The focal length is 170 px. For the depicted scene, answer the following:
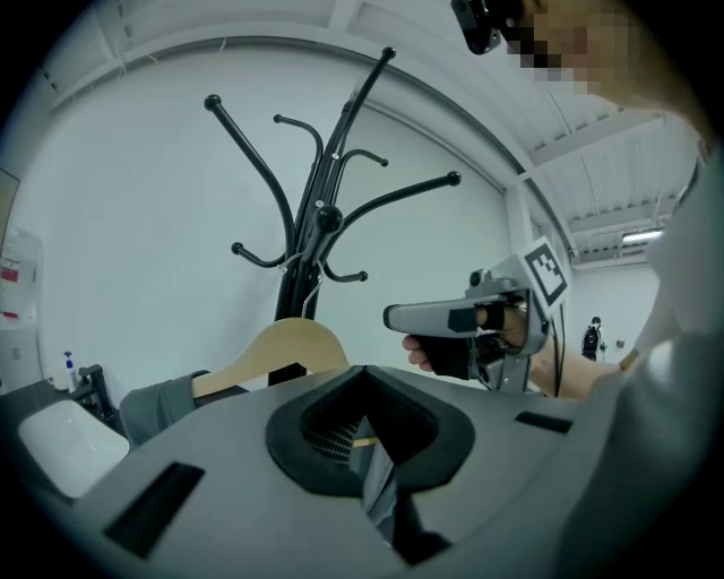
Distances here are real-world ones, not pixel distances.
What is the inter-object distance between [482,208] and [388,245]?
37.26 inches

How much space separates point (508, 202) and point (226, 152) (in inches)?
79.96

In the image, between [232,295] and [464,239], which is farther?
[464,239]

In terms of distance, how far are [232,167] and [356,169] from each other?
536 mm

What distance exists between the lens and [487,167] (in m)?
1.095

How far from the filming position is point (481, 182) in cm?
111.8

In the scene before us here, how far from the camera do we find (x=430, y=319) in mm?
142

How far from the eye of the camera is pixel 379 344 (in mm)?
685

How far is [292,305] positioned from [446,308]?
0.178m

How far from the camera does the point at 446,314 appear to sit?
0.446 ft

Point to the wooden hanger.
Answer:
(277, 345)

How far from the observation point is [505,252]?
3.769 ft

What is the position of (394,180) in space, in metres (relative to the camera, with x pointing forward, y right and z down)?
(0.784, 0.158, -0.551)

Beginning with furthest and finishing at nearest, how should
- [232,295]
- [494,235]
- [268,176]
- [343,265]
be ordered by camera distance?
[494,235], [343,265], [232,295], [268,176]

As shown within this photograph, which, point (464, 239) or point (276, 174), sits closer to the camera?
point (276, 174)

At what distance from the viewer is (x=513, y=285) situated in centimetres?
13.6

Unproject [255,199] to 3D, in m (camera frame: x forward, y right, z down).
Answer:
(0.430, -0.325, -0.265)

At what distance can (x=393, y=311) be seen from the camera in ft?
0.525
